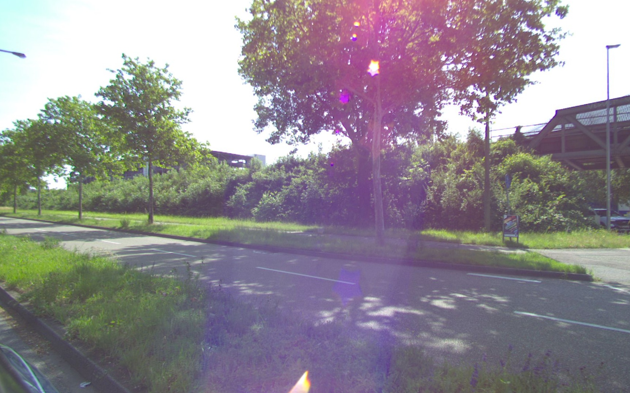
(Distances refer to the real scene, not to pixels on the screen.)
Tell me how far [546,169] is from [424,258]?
17.2m

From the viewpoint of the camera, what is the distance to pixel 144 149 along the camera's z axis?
2260cm

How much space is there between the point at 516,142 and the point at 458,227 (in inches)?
421

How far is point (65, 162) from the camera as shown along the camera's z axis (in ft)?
121

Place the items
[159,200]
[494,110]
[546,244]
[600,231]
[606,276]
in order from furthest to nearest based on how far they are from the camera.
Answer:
[159,200], [600,231], [546,244], [494,110], [606,276]

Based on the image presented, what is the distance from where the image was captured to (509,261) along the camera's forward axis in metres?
9.47

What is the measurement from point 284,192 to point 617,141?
2448 centimetres

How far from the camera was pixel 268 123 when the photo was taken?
2351cm

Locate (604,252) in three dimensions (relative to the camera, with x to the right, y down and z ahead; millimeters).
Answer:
(10031, 1892, 12435)

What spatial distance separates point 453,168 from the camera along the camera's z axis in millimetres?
23745

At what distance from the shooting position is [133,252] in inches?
505

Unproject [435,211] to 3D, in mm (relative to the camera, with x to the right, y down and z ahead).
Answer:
(7606, 895, 22873)

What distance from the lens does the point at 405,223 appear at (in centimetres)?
2340

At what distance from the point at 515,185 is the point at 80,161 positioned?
110 ft

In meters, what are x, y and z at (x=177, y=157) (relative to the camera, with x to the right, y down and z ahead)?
(-9.76, -2.69, 26.12)

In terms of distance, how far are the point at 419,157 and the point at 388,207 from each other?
6380mm

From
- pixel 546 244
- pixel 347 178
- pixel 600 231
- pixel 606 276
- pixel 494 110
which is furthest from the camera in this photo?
pixel 347 178

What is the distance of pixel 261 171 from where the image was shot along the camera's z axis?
40833 mm

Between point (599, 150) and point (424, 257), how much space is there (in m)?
21.2

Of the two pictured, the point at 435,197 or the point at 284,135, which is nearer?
the point at 435,197

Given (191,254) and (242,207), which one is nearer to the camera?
(191,254)

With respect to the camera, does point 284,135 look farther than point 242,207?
No

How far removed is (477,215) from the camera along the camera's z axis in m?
20.2
